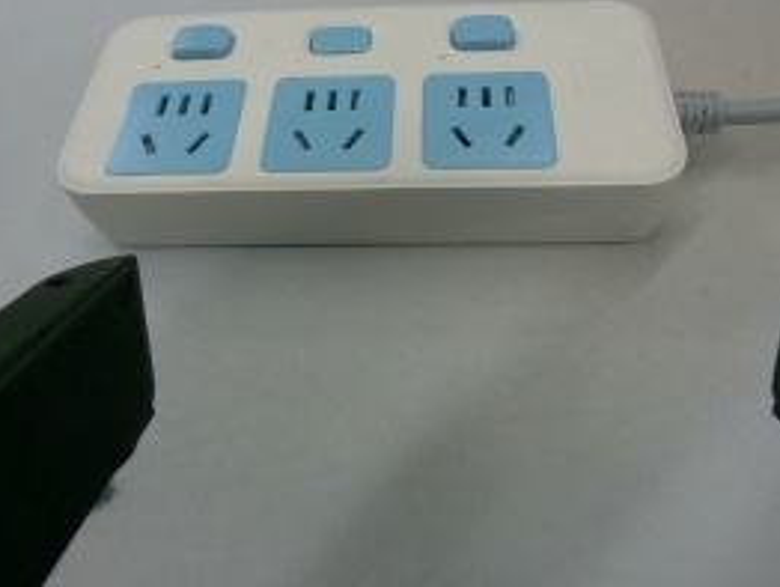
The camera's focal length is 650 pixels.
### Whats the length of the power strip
I'd put the power strip at 167 mm.

